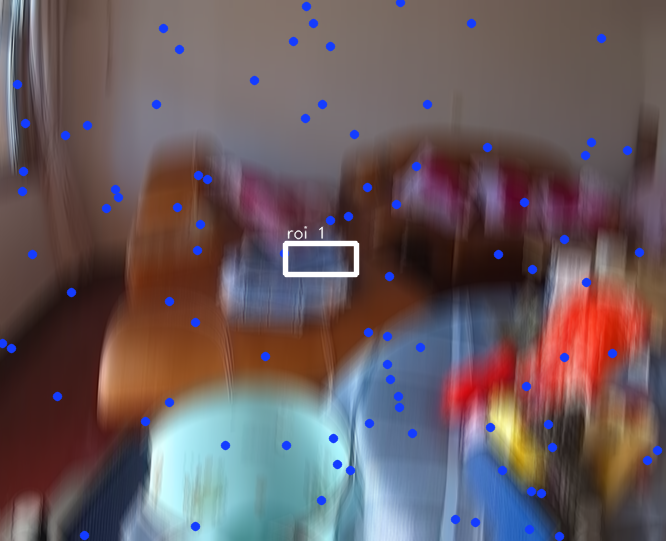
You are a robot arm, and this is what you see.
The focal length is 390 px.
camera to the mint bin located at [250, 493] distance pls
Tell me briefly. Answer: 46cm or so.
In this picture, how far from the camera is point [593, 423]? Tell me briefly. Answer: 23cm, roughly.
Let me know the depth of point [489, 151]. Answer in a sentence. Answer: The camera is 272cm from point [489, 151].
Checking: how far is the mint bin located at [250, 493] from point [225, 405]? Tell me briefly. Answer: Straight line: 15cm.
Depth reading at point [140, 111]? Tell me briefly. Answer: Close to 232cm.
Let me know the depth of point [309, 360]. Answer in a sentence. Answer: It's roughly 95cm from the lens.
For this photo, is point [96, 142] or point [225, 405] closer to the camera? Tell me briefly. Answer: Going with point [225, 405].
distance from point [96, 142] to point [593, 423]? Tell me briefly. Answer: About 294cm, straight-line.
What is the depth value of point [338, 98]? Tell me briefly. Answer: Looks like 263cm.
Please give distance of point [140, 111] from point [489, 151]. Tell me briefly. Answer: Best guess: 250cm.
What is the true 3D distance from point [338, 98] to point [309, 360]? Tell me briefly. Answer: Roughly 222cm.
